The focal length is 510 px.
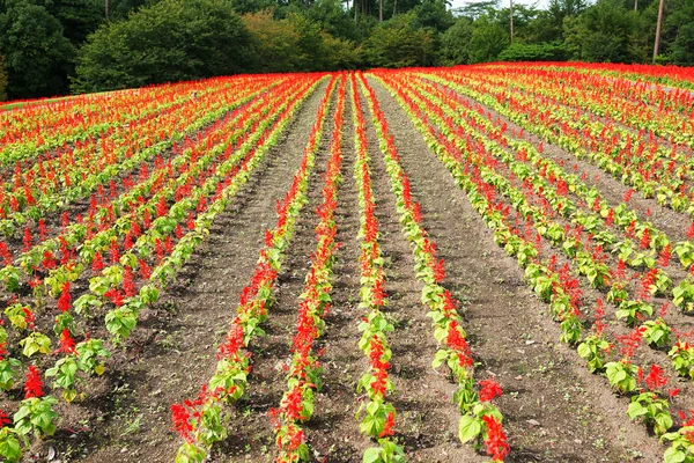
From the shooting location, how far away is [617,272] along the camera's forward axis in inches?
332

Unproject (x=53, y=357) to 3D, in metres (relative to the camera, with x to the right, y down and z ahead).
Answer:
(-3.86, 1.65, 6.67)

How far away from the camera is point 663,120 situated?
683 inches

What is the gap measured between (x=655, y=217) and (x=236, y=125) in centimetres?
1581

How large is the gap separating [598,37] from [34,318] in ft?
177

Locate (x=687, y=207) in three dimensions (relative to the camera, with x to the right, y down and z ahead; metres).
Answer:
(7.12, -0.50, 10.58)

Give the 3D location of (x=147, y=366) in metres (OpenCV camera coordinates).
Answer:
(-2.59, 1.75, 6.57)

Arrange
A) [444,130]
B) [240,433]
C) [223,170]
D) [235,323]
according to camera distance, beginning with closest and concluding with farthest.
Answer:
1. [240,433]
2. [235,323]
3. [223,170]
4. [444,130]

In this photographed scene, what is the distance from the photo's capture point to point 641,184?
39.0 ft

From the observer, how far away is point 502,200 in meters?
12.0

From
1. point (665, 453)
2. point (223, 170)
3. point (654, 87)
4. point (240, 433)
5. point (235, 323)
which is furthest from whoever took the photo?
point (654, 87)

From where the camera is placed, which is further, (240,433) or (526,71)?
(526,71)

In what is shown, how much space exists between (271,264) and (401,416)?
3775 mm

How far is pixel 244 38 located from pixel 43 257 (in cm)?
4565

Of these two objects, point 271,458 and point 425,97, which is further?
point 425,97

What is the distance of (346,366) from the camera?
21.2 ft

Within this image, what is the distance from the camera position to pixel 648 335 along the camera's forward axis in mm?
6332

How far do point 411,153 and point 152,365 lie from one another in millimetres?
12385

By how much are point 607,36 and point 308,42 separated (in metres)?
32.9

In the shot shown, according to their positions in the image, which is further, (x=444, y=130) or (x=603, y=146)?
(x=444, y=130)

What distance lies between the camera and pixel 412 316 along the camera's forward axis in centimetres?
753

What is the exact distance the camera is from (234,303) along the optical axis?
320 inches

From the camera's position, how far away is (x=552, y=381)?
6.09 meters
